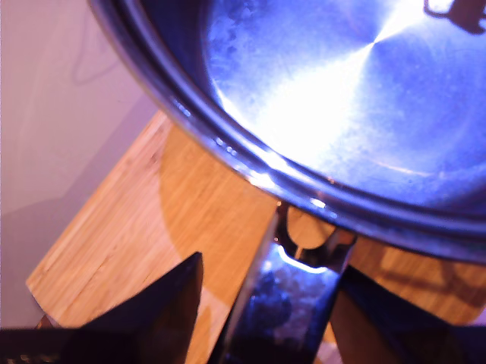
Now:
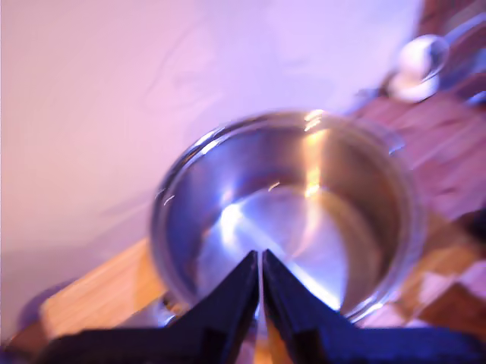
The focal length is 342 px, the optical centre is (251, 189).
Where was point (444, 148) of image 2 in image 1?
out of view
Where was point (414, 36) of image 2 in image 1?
out of view
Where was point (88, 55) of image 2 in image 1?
out of view
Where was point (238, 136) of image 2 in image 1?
out of view
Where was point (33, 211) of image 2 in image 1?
out of view
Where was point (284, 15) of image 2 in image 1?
out of view
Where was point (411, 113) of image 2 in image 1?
out of view
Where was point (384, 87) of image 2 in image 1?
out of view
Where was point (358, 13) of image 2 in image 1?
out of view
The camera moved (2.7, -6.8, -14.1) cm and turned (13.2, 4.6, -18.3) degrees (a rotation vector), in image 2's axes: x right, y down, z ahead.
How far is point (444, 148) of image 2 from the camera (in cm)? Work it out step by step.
In image 1: out of view, so can't triangulate
Depth by eye ≈ 62.8 cm
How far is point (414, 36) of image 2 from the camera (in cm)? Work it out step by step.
In image 1: out of view, so can't triangulate
Depth by eye ≈ 70.2 cm
